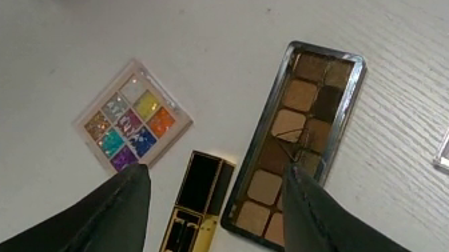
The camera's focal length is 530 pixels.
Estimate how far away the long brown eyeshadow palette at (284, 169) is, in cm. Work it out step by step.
Actual size: about 12.9 cm
Edge pixels: (257, 240), (331, 49)
Size in the image = sqrt((331 - 257)^2 + (240 - 49)^2) = 205 px
Depth = focal length * actual size / size in the image = 530 * 12.9 / 205 = 33.4 cm
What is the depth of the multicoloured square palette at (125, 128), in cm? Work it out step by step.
Actual size: about 7.0 cm
Edge pixels: (97, 157), (163, 91)
Size in the image = sqrt((163 - 97)^2 + (157 - 91)^2) = 93 px
Depth = focal length * actual size / size in the image = 530 * 7.0 / 93 = 39.9 cm
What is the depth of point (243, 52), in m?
0.37
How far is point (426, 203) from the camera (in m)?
0.29
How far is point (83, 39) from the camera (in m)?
0.43
